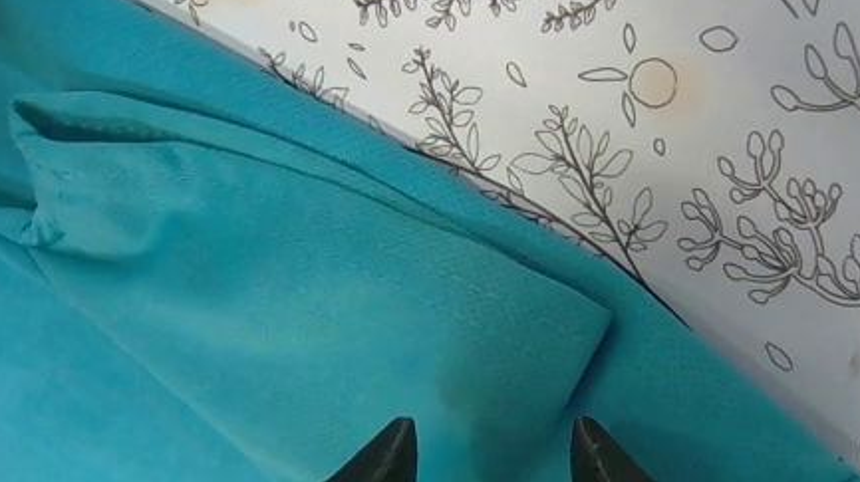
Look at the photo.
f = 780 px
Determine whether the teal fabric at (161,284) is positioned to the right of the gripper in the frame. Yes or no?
no
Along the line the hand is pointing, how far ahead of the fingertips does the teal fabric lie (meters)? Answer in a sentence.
That'd be 0.053 metres.
